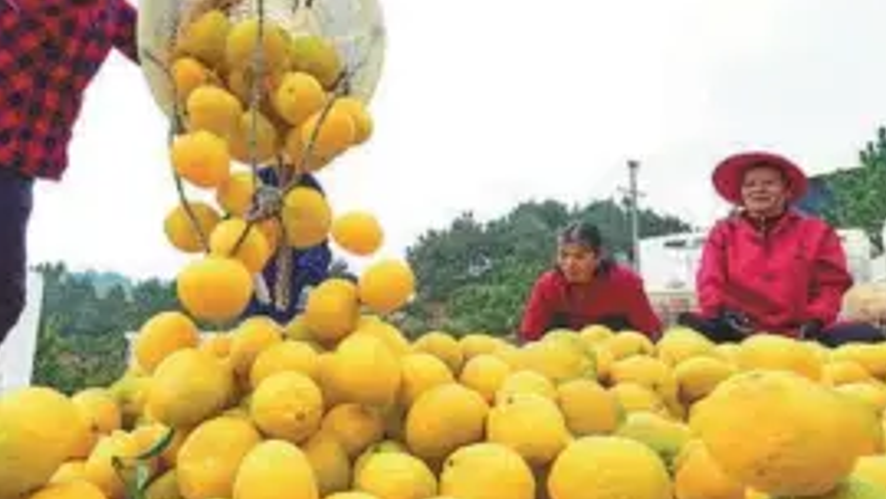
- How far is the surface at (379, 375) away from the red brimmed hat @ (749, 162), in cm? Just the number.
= 285
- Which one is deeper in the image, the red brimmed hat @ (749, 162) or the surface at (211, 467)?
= red brimmed hat @ (749, 162)
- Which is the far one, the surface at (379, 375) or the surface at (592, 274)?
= surface at (592, 274)
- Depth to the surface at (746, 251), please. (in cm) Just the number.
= 404
